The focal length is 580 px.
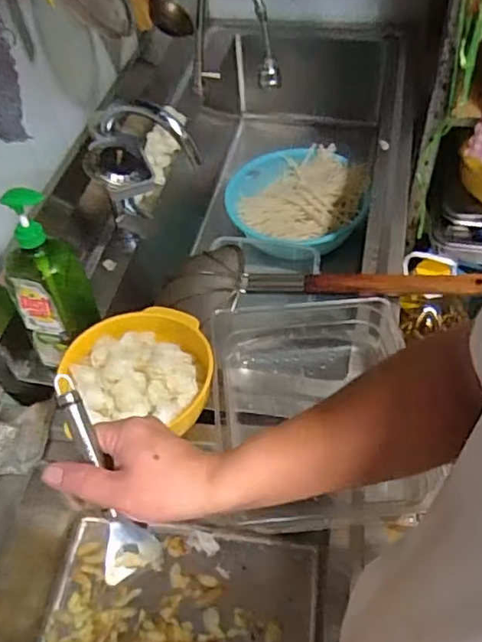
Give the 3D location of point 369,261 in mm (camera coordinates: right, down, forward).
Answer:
(338, -157, 1528)

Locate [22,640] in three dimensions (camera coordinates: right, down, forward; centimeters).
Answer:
(-32.7, 47.8, 86.2)

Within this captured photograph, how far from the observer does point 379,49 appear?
1650mm

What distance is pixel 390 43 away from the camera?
1.64 m

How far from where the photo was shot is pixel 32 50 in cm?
93.0

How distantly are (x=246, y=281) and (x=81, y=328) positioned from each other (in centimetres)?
31.0

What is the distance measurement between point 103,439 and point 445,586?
0.29 meters

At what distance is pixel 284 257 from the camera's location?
1.35 metres

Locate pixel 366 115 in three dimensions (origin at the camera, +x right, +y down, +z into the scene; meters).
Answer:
(0.403, -0.656, 1.865)

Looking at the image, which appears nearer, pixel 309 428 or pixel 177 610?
pixel 309 428

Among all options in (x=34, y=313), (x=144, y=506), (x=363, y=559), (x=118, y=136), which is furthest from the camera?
(x=118, y=136)

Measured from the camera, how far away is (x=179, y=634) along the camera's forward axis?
865 millimetres

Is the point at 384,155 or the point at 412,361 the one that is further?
the point at 384,155

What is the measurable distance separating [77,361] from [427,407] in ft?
1.72

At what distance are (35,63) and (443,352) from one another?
0.81m

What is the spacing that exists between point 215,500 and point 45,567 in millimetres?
610

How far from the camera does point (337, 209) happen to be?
4.548 feet

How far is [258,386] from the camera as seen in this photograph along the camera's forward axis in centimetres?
84.5

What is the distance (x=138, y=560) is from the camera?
0.48 metres

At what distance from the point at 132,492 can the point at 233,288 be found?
0.61 m

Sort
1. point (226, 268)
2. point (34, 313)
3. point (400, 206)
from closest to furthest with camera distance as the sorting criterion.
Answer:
point (34, 313) < point (226, 268) < point (400, 206)

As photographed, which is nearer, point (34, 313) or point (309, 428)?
point (309, 428)

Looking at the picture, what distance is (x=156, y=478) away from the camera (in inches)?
17.91
